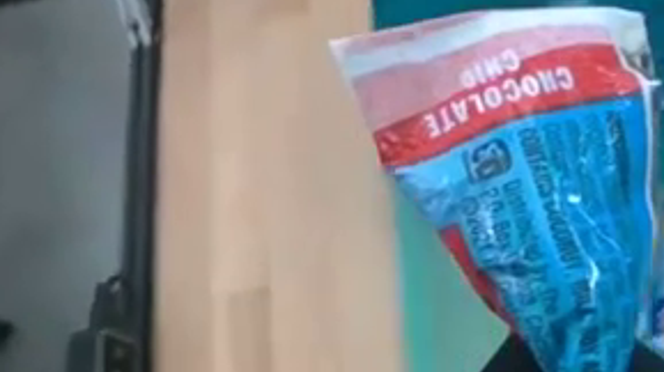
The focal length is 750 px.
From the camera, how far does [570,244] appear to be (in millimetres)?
80

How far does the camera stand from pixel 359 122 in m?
0.649

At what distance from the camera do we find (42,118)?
5.775 ft

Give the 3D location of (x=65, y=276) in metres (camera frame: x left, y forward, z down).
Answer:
(0.504, 1.556, 0.181)

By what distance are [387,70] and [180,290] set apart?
56.1 centimetres

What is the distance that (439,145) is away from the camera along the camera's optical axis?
0.086m

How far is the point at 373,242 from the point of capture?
0.591m

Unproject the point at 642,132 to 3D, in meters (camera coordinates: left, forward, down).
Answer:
(-0.037, 0.083, -0.007)

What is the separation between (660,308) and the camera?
47.0 cm

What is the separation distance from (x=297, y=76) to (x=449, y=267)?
0.238 metres

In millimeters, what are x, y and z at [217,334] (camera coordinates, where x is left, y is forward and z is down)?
(86, 598, 116)

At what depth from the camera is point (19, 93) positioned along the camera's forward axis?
71.53 inches

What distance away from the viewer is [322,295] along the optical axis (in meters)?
0.584

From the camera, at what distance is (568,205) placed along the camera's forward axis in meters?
0.081

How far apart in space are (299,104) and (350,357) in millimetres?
239

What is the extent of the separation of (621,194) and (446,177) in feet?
0.067

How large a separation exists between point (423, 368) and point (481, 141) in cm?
46.9
